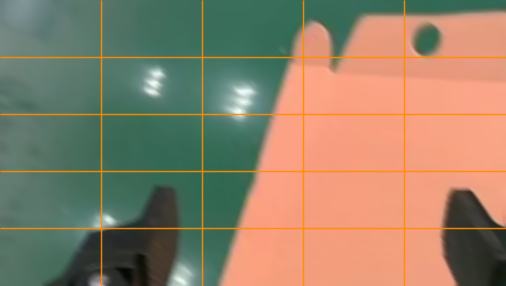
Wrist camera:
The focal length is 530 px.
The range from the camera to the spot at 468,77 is 39 cm.
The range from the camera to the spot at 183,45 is 72 cm.
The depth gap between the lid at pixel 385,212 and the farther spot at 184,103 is 27 cm.
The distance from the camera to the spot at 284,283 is 45 cm.
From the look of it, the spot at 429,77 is 41 cm from the camera.
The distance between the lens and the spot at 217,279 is 52 cm.
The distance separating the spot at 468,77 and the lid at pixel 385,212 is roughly 12 cm.
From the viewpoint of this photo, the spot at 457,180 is 37 cm away.
